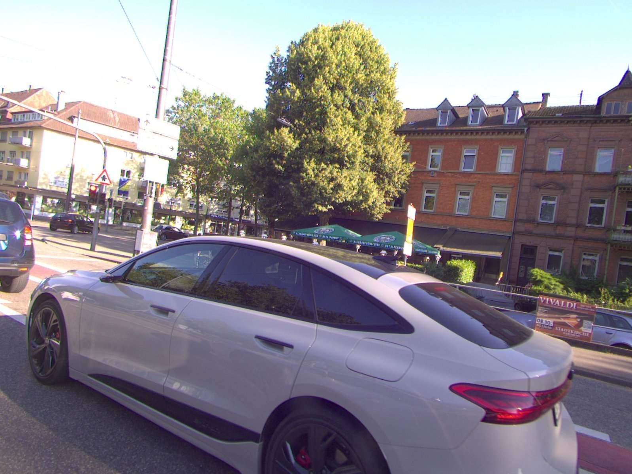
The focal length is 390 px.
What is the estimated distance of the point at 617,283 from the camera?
994 inches

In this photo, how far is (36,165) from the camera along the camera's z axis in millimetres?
54124

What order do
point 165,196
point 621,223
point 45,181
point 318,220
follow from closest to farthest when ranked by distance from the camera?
point 621,223, point 318,220, point 45,181, point 165,196

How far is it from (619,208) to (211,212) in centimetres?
5891

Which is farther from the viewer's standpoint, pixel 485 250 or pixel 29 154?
pixel 29 154

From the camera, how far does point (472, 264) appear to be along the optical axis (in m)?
25.7

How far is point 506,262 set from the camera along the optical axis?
2888cm

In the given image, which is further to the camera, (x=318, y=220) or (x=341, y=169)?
(x=318, y=220)

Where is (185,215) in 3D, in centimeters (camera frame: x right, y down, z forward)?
(-2165, -338, 6663)

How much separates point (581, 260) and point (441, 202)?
1083 cm

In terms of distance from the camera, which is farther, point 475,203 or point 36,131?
point 36,131

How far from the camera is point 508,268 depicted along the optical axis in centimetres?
2867

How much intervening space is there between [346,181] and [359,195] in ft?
7.19

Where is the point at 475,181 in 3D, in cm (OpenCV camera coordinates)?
(1274, -430, 3058)

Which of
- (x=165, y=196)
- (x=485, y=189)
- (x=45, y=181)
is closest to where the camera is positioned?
(x=485, y=189)

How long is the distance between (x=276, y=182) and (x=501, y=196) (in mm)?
19899

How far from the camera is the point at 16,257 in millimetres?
6526

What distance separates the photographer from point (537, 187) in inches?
1105

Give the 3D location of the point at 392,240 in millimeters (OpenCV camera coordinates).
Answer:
(4177, 210, 21174)

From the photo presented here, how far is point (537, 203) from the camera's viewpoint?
2792cm

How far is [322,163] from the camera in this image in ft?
84.7

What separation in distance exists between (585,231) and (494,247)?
6.23 meters

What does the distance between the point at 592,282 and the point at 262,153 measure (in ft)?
78.0
